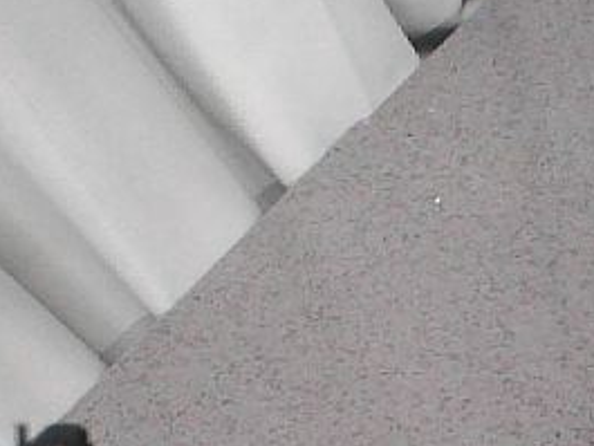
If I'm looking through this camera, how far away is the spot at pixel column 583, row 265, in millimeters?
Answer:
585 millimeters or so.
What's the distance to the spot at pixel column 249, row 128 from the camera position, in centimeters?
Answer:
I'd estimate 65.8 centimeters.
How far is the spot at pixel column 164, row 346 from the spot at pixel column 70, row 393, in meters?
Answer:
Around 0.058 meters, point to point.
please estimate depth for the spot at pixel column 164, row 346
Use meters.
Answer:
The camera is 0.647 meters from the spot at pixel column 164, row 346.
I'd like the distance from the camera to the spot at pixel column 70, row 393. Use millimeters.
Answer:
Its depth is about 637 millimeters.
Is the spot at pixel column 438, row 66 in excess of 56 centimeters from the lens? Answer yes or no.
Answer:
Yes.
